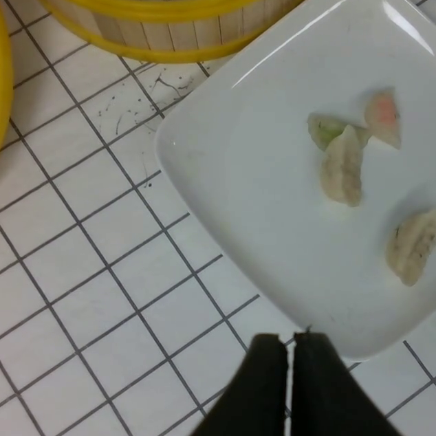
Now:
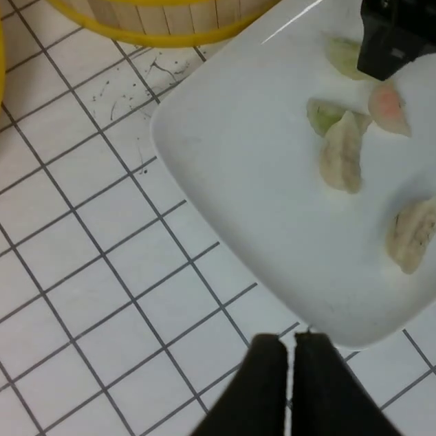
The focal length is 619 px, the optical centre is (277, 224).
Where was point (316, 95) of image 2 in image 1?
[317, 111]
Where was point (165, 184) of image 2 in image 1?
[169, 197]
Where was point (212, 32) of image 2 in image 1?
[215, 48]
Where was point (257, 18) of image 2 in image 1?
[260, 35]
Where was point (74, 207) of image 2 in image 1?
[80, 220]
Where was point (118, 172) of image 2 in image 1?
[123, 185]
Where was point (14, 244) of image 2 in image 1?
[20, 256]
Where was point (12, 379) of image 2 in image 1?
[18, 390]
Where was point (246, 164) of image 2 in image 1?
[249, 177]
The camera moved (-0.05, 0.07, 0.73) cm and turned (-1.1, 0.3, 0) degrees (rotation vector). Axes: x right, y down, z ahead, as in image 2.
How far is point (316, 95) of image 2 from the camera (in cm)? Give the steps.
Match in image 1: (317, 111)
Lens distortion: small
Without the rotation = (317, 111) rotated by (1.1, -0.3, 0) degrees = (314, 99)
Parallax in y = 99 - 95 = 4 px, too small to triangulate
Depth by eye ≈ 46.1 cm
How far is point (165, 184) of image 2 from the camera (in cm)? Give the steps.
Match in image 1: (169, 197)
Lens distortion: small
Without the rotation = (169, 197) rotated by (1.1, -0.3, 0) degrees = (166, 185)
Parallax in x = 166 - 165 = 1 px, too small to triangulate
Depth by eye ≈ 44.8 cm
